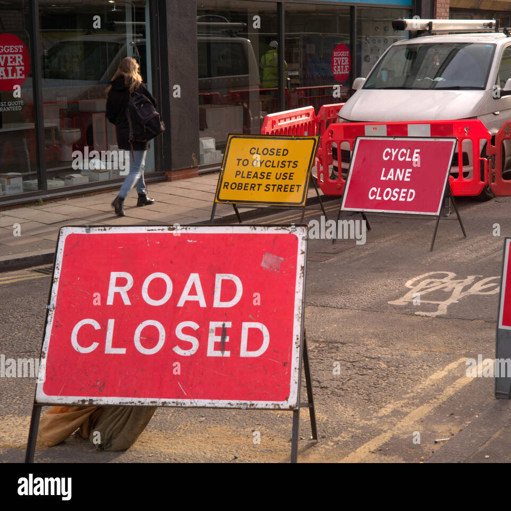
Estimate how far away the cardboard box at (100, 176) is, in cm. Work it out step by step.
Edge pixels: (89, 176), (109, 174)
Actual span ≈ 30.5 cm
Span in the image = √((109 − 89)² + (176 − 174)²) = 20 px
Focal length ≈ 800 px
Depth = focal length × actual span / span in the image = 800 × 30.5 / 20 = 1220.0 cm
